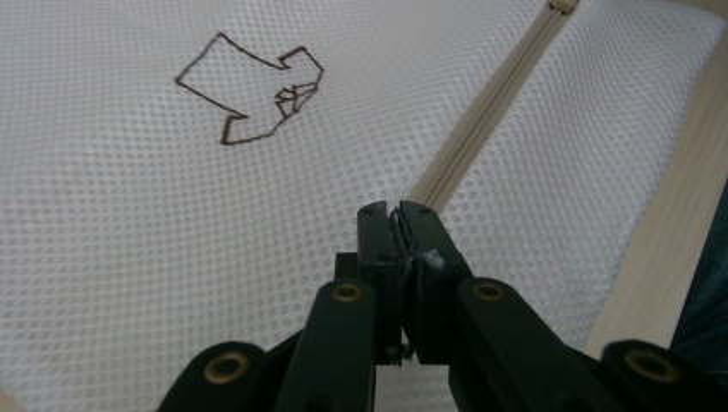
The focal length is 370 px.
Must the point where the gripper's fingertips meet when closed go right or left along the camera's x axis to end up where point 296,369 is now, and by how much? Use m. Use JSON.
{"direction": "left", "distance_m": 0.020}

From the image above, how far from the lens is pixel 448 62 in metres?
0.17

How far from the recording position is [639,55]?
0.566 feet

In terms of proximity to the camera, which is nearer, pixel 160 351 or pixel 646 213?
pixel 160 351

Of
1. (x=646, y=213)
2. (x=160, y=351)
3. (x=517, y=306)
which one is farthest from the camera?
(x=646, y=213)

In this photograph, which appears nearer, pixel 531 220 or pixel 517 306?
pixel 517 306

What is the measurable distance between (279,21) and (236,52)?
0.089 ft

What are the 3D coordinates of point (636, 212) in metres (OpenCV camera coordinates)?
(0.110, 0.003, 0.148)

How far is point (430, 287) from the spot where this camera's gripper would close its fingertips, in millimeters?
38

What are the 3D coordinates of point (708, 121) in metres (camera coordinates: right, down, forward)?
(0.159, -0.039, 0.169)

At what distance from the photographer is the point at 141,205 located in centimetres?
15.0

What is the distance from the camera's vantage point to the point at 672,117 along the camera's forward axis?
0.538ft

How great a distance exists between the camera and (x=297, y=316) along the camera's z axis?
0.11 m

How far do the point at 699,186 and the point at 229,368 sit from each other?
0.19 m

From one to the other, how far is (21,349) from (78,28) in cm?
15.7

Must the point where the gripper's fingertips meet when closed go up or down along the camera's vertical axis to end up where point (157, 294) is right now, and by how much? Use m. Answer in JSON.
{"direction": "down", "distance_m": 0.025}

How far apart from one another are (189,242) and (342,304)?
9.8 cm

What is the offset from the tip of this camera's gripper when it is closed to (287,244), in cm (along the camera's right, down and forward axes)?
(-3.7, 0.7, 2.1)

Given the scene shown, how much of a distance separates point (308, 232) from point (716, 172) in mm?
175

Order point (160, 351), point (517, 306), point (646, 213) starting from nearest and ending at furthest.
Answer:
point (517, 306) < point (160, 351) < point (646, 213)

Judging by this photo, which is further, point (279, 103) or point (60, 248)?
point (279, 103)

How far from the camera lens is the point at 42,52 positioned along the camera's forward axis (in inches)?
6.99

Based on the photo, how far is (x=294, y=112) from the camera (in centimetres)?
17.0

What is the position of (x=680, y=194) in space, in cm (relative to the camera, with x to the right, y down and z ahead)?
(13.2, -0.4, 15.3)

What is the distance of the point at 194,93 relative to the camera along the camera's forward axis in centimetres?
17.1

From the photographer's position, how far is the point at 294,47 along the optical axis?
0.18 metres
